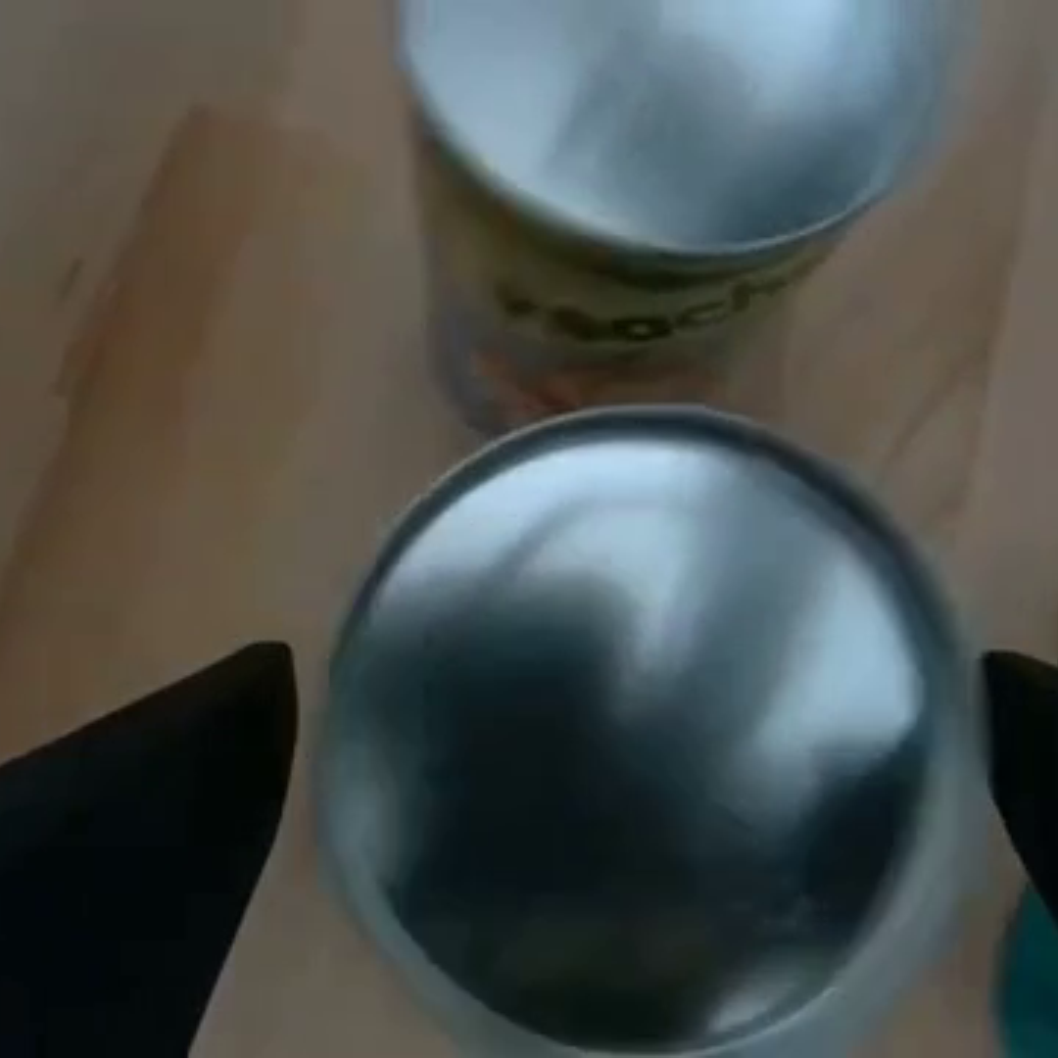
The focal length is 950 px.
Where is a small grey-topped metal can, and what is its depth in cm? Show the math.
Pixel: (653, 739)
Edges: (321, 733), (980, 733)
Apparent size = 980 - 321 = 659 px
Real size ≈ 6.7 cm
Distance = focal length · real size / apparent size = 950 · 6.7 / 659 = 9.7 cm
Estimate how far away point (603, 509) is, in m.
0.096
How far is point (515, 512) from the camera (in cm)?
9.6
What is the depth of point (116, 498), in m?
0.188
